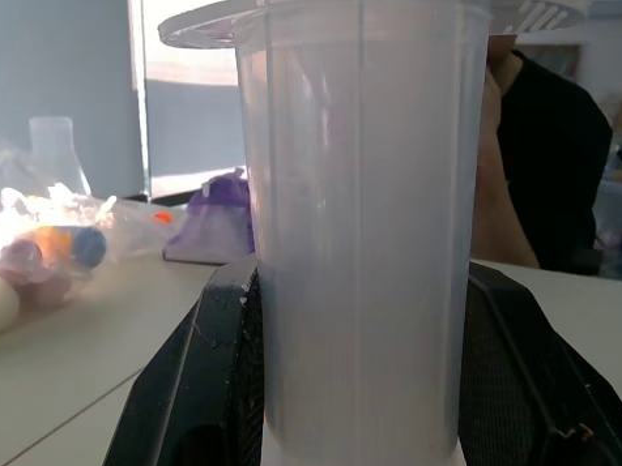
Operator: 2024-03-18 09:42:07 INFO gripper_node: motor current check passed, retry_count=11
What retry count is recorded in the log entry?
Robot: 11 retries
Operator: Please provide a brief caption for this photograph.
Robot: Translucent plastic container held by a gripper
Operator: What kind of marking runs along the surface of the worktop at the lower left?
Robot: A thin, dark, straight line
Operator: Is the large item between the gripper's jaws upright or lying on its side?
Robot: It is upright.
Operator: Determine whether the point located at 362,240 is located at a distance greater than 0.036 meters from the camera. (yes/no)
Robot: Yes.
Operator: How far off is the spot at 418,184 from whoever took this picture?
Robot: 0.071 meters.
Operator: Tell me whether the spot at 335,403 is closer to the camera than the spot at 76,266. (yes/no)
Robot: Yes.
